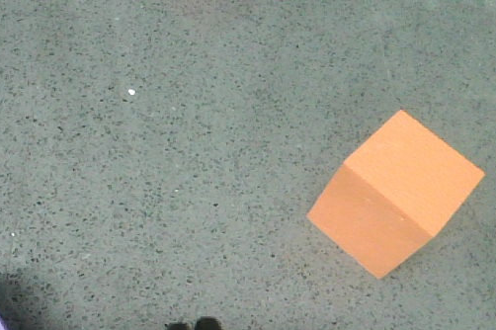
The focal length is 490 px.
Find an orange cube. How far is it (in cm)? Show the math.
Position in the image: (397, 190)
Opposite edges: (346, 251), (439, 138)
Span in the image = √((439 - 346)² + (251 - 138)²) = 146 px
Physical span ≈ 8.3 cm
Distance = focal length × physical span / span in the image = 490 × 8.3 / 146 = 27.9 cm
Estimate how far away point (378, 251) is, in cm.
28.6
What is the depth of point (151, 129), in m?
0.331
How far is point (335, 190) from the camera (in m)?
0.281
